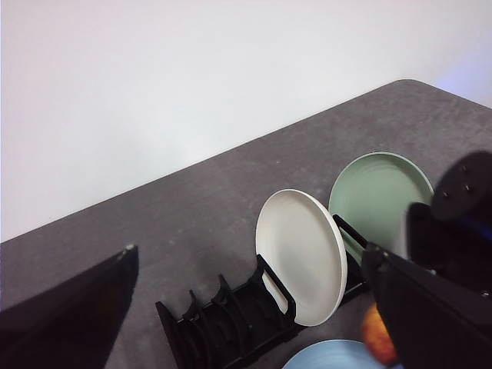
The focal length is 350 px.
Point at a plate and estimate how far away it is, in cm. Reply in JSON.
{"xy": [374, 190], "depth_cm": 60.1}
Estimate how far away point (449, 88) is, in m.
1.24
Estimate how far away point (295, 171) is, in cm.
84.4
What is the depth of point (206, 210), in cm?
78.3
